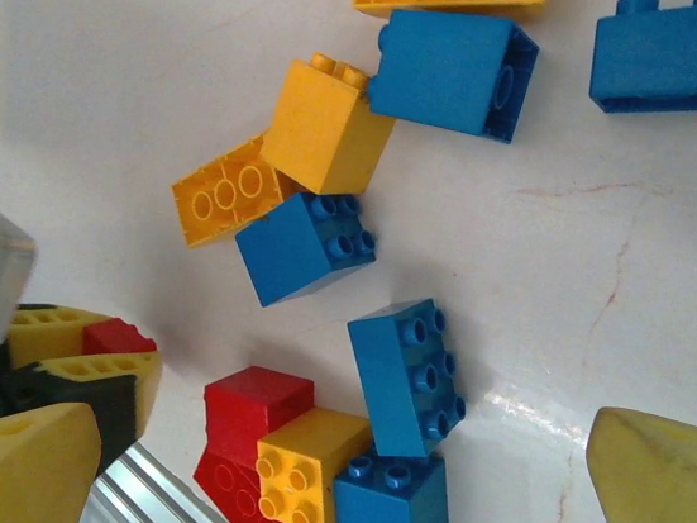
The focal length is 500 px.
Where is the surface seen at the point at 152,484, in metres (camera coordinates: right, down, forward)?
(-0.125, 0.142, 0.314)

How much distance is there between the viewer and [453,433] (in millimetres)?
192

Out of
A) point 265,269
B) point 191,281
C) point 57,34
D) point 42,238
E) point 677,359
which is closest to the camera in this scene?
point 677,359

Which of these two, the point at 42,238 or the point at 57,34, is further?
the point at 42,238

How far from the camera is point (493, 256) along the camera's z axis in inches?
6.87

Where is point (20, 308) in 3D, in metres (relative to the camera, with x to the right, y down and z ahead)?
(-0.159, 0.023, 0.235)

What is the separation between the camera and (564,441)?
0.17 m

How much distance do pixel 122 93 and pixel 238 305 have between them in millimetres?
145

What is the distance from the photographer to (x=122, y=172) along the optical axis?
0.949 ft

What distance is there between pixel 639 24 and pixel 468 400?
0.13 metres

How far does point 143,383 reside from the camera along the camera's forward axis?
0.22 metres

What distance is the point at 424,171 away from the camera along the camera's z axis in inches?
7.28

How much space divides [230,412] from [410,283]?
97 mm

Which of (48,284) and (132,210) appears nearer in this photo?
(132,210)

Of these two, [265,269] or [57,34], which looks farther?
[57,34]

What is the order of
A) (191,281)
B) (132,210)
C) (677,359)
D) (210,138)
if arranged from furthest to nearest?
(132,210) → (191,281) → (210,138) → (677,359)

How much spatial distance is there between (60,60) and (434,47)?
11.03 inches

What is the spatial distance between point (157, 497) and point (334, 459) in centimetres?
18.6

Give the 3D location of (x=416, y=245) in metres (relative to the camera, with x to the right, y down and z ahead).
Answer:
(0.026, -0.006, 0.190)

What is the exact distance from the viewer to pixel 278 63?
0.708ft

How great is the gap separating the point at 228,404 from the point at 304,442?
4.2 cm

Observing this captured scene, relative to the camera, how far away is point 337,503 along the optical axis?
0.610 feet

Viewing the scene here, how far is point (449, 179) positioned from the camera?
180 mm
